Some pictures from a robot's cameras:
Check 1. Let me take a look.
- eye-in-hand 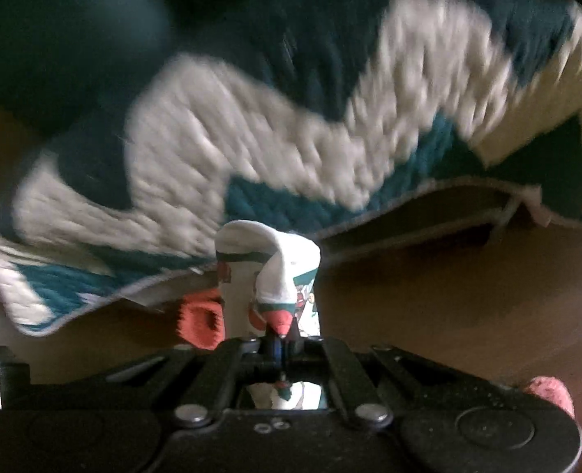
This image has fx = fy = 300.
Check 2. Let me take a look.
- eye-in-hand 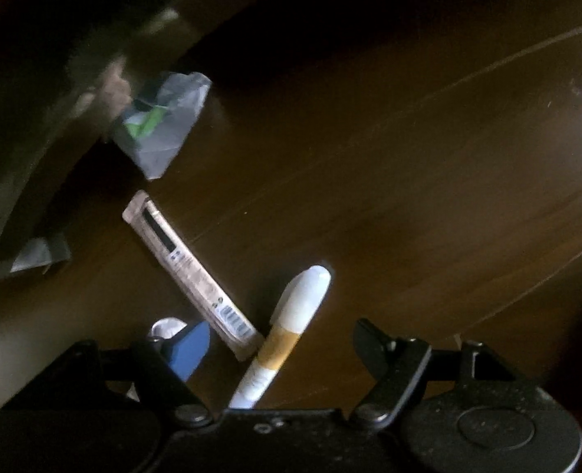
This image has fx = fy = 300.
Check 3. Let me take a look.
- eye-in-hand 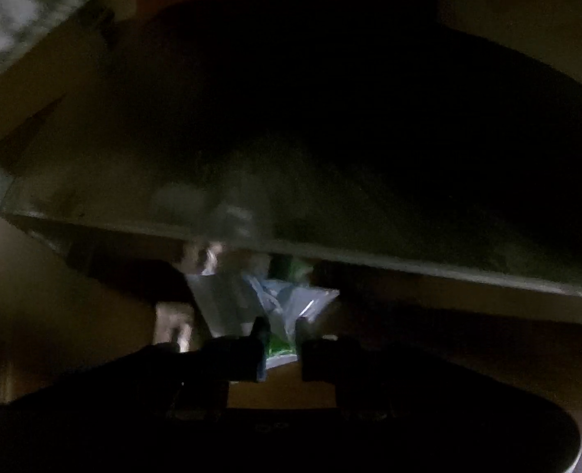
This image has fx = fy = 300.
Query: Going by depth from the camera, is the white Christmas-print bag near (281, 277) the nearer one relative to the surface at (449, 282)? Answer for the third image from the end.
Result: yes
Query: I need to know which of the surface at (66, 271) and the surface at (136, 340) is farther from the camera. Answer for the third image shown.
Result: the surface at (66, 271)
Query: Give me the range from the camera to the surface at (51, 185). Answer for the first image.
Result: around 0.186m
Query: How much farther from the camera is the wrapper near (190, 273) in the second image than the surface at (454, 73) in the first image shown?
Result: 0.069m
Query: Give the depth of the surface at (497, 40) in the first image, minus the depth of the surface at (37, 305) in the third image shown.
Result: -0.126m
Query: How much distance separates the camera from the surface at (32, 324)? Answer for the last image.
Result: around 0.242m
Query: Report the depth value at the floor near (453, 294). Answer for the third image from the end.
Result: around 0.406m
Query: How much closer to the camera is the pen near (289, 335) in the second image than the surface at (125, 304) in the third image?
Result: 0.042m
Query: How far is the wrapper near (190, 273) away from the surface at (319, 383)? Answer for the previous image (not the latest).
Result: around 0.122m
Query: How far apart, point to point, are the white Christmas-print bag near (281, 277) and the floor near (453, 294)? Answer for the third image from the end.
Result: around 0.383m
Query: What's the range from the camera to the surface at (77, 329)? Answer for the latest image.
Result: around 0.228m
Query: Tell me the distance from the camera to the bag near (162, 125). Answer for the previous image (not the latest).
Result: around 0.178m
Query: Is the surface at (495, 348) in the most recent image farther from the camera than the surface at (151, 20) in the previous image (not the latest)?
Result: yes
